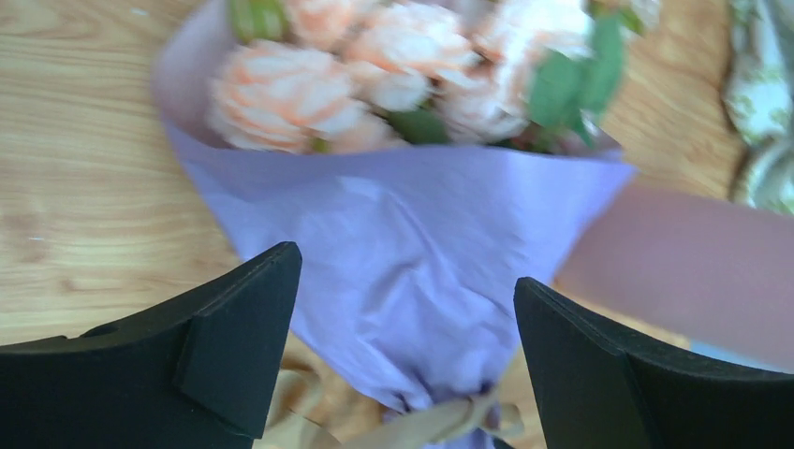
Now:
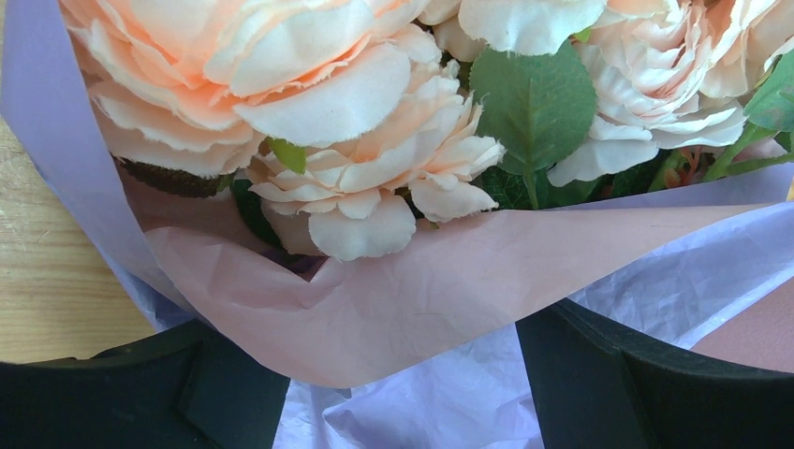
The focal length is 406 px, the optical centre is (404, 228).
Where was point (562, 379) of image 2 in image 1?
on the gripper
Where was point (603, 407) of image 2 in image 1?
on the gripper
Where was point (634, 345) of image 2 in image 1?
on the gripper
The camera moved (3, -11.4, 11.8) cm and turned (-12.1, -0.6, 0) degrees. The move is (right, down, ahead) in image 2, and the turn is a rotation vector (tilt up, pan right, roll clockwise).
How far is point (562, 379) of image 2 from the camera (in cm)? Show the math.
In image 1: it moves with the camera, so can't triangulate
Depth by eye: about 9.8 cm
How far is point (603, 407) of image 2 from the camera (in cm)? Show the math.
In image 1: it moves with the camera, so can't triangulate
Depth by eye: about 7.8 cm
